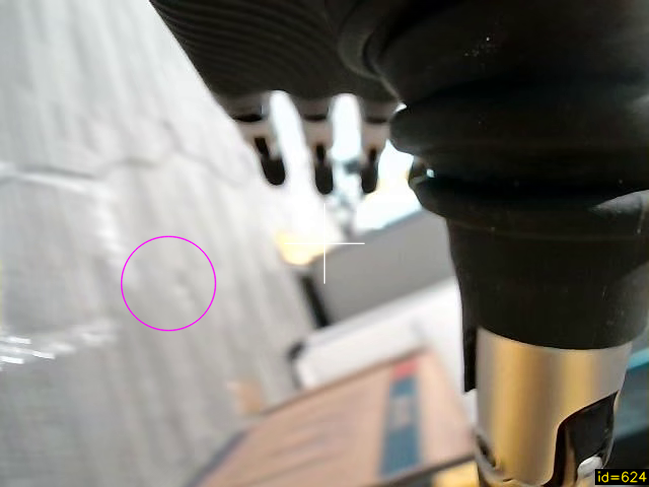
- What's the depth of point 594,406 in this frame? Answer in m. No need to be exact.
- 0.07 m
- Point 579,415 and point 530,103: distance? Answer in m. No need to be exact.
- 0.07 m
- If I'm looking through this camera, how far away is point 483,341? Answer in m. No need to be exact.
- 0.08 m
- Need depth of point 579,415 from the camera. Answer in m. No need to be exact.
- 0.07 m
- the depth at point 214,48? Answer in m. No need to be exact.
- 0.08 m
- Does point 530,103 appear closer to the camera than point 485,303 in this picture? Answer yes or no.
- yes
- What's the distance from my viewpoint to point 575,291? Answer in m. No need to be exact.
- 0.06 m
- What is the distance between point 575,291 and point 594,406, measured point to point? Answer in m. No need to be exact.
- 0.03 m
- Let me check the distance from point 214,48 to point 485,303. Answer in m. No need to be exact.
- 0.09 m
